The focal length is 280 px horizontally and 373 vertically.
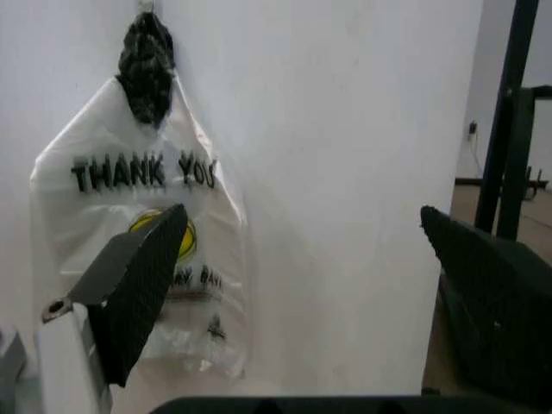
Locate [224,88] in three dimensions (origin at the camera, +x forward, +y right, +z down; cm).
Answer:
(44.6, -7.9, -14.3)

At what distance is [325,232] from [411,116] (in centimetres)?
20.2

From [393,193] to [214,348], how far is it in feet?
1.229

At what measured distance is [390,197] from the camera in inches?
19.09

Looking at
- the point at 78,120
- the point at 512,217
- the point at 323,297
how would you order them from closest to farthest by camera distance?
the point at 78,120, the point at 323,297, the point at 512,217

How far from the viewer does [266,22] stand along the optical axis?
16.79 inches

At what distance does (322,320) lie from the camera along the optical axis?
1.758ft

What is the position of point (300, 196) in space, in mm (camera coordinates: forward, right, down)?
(484, 45, -15)

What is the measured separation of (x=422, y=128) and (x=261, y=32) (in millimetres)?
285

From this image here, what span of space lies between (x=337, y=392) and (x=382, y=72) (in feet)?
1.513

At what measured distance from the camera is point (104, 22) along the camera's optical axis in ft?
1.395

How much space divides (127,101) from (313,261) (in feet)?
1.190

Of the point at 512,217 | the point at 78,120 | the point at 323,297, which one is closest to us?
the point at 78,120

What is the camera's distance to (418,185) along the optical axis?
1.577ft

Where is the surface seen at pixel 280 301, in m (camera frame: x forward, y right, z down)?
(0.527, 0.012, 0.131)

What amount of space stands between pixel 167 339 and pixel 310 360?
0.900ft

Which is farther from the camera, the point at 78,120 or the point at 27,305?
the point at 27,305

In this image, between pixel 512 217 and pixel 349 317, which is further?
pixel 512 217

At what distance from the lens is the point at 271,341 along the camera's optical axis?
54.5 centimetres

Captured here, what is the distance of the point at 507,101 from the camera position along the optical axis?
0.780 metres

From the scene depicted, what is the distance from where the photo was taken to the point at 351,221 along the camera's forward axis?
19.44 inches

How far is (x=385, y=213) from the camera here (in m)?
0.492

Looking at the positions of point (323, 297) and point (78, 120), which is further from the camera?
point (323, 297)
